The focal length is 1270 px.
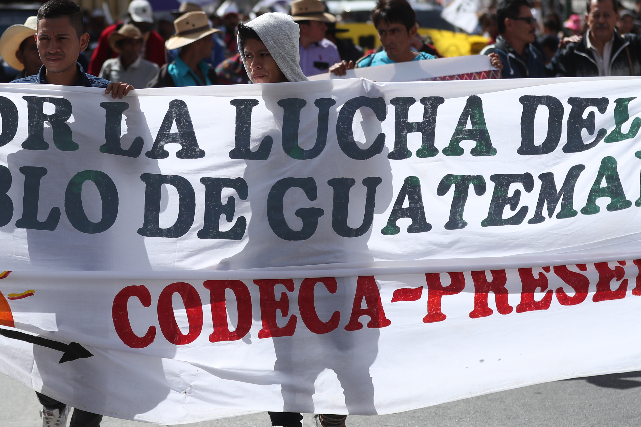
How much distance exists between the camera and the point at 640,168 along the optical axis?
5.58 metres

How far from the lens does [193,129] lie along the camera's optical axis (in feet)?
17.5

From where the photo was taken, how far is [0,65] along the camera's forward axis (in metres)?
14.3

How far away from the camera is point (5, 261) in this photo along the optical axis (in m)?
5.14

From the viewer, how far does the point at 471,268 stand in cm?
538

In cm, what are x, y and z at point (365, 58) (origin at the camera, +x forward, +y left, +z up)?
(773, -27, 94)

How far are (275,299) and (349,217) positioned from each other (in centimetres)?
47

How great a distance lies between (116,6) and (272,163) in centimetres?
5055

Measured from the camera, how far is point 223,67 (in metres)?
10.2

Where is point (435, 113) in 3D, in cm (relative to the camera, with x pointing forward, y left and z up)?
(551, -49, 43)

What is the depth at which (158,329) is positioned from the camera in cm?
515

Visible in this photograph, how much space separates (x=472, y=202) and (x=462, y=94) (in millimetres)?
486

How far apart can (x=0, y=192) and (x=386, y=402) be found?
181 cm

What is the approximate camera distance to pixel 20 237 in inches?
204

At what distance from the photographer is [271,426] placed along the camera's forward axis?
5666 mm

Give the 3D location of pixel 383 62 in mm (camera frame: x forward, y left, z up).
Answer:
(7302, -361, 865)

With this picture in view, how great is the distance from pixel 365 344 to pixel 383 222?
1.69 feet

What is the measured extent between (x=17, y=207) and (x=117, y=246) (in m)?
0.46
